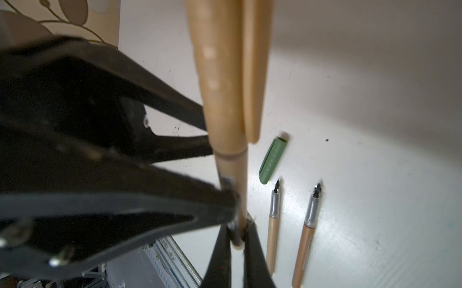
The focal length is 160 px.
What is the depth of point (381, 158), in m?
0.14
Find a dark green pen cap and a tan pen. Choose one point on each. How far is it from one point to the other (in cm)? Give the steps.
Dark green pen cap: pixel (279, 143), depth ~ 18.3 cm
Tan pen: pixel (313, 204), depth ~ 17.0 cm
Difference in the image plane ~ 6.8 cm
Depth difference = 18.3 - 17.0 = 1.3 cm
Distance = sqrt(difference in the image plane**2 + depth difference**2) = sqrt(6.8**2 + 1.3**2) = 6.9 cm
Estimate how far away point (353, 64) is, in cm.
14.8
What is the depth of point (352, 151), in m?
0.15
